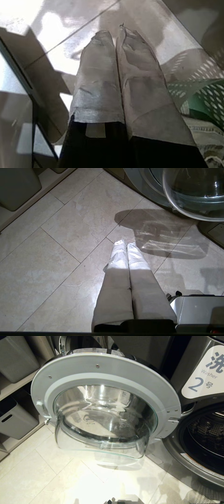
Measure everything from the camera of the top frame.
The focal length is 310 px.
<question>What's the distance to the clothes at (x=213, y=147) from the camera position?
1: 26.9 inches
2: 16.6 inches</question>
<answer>1: 26.9 inches</answer>
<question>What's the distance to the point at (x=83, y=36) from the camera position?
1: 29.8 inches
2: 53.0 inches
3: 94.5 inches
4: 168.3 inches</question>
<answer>1: 29.8 inches</answer>
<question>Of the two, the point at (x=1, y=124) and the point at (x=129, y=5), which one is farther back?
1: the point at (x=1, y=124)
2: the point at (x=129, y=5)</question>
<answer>2: the point at (x=129, y=5)</answer>
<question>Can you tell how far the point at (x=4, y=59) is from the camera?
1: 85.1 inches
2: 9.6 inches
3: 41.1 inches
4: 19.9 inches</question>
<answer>4: 19.9 inches</answer>
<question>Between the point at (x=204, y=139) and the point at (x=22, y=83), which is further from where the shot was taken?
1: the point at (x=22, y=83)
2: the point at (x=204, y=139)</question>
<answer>2: the point at (x=204, y=139)</answer>
